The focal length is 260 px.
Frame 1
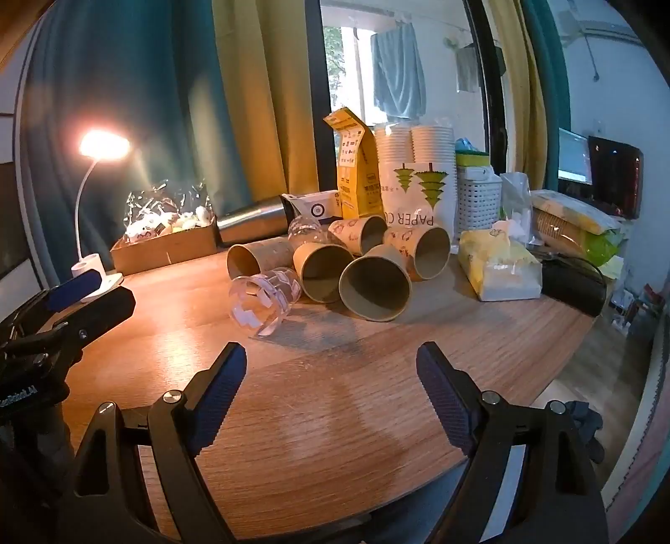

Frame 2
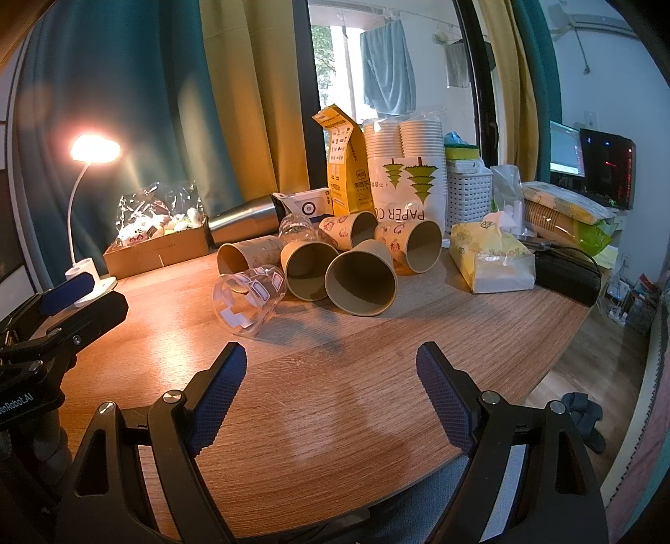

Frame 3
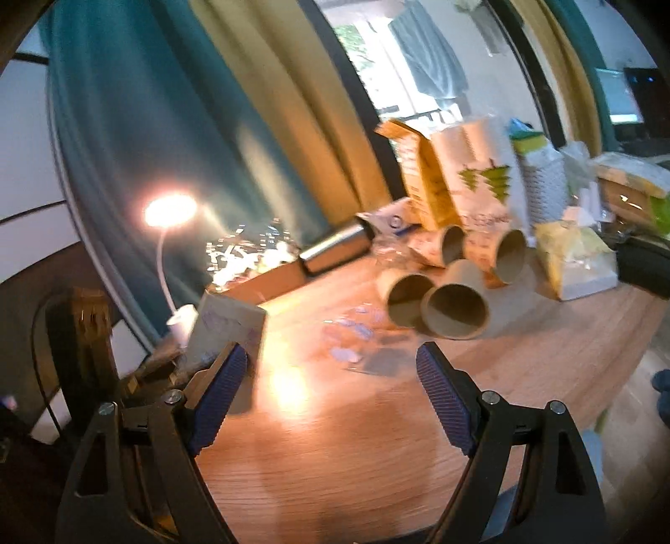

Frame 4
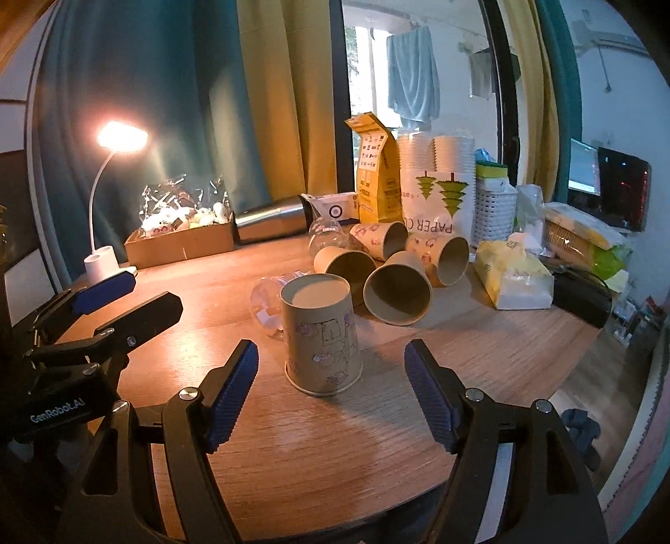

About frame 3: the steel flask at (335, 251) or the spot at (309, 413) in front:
the spot at (309, 413)
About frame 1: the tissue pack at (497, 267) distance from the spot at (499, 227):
7.3 cm
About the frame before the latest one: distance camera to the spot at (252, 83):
42.1 cm
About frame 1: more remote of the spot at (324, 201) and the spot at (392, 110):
the spot at (392, 110)
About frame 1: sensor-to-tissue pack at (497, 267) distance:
25.3 cm
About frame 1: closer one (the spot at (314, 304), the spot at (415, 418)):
the spot at (415, 418)
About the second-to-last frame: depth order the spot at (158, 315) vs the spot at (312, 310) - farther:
the spot at (158, 315)
